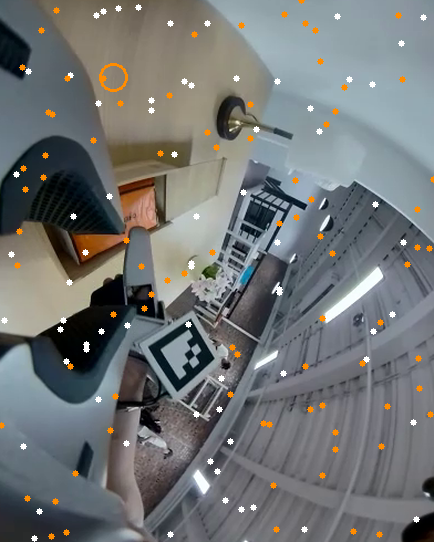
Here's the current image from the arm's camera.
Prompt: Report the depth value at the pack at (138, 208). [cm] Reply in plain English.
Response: The pack at (138, 208) has a depth from the camera of 23 centimetres.

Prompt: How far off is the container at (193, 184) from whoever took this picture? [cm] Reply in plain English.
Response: The z-distance from the camera to the container at (193, 184) is 33 centimetres.

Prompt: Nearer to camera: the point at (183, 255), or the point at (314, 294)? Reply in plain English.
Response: The nearer to the camera, of the point at (183, 255) and the point at (314, 294), is the point at (183, 255).

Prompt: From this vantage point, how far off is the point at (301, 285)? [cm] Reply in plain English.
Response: The camera sees the point at (301, 285) at a depth of 497 centimetres.

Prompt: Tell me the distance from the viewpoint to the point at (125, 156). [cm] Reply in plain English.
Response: The depth of the point at (125, 156) is 23 centimetres.

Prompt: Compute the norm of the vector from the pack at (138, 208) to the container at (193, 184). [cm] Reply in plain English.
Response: Measured point to point, the pack at (138, 208) and the container at (193, 184) are 15 centimetres apart.

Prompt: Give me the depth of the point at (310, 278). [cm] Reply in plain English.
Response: The point at (310, 278) appears at a camera distance of 476 centimetres.

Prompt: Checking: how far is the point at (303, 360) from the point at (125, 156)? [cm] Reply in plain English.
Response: The actual distance between the point at (303, 360) and the point at (125, 156) is close to 430 centimetres.

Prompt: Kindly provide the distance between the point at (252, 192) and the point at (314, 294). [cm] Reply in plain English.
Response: As the crow flies, the point at (252, 192) to the point at (314, 294) is 327 centimetres.

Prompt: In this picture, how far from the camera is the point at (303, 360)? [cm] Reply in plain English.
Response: The point at (303, 360) has a depth from the camera of 327 centimetres.

